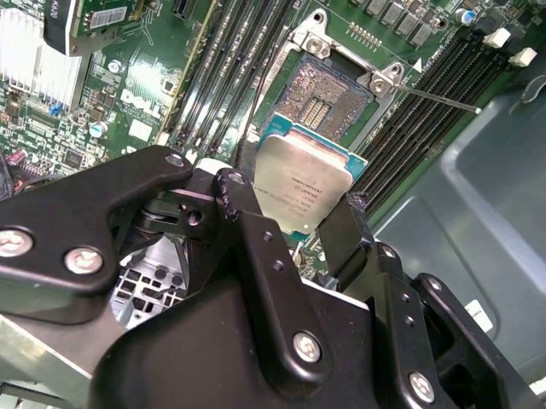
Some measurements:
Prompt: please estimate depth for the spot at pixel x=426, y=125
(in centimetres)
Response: roughly 21.7 cm

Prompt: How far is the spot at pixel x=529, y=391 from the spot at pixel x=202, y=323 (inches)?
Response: roughly 3.4 in

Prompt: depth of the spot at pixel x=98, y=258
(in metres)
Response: roughly 0.061 m

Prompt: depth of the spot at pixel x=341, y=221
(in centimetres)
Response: roughly 14.4 cm

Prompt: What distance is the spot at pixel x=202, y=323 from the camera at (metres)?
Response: roughly 0.063 m

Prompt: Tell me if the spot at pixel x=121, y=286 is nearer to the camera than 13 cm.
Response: no

